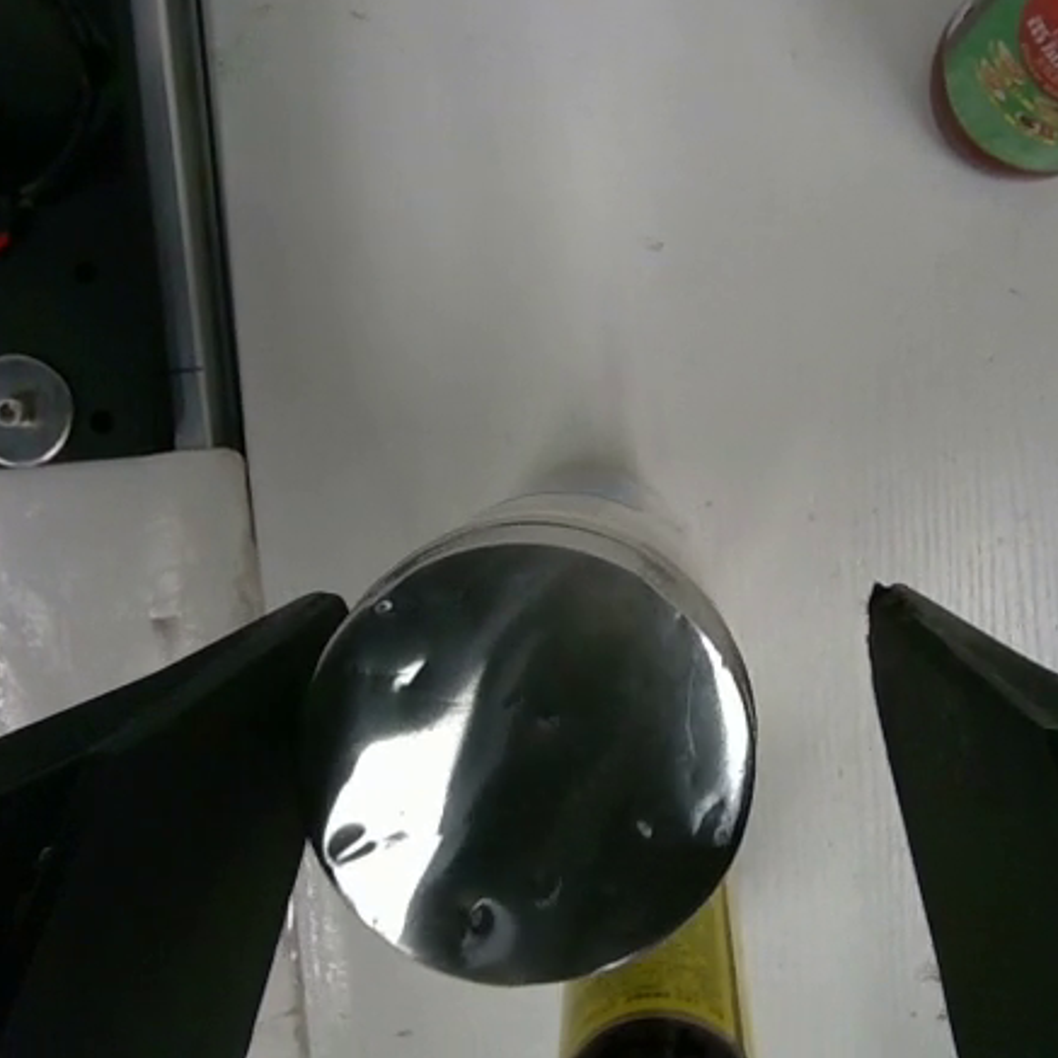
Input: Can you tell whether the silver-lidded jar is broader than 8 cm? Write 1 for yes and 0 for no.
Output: 0
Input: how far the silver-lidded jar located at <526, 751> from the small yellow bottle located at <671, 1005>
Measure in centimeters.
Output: Approximately 8.6 cm.
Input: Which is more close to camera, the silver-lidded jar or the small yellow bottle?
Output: The silver-lidded jar.
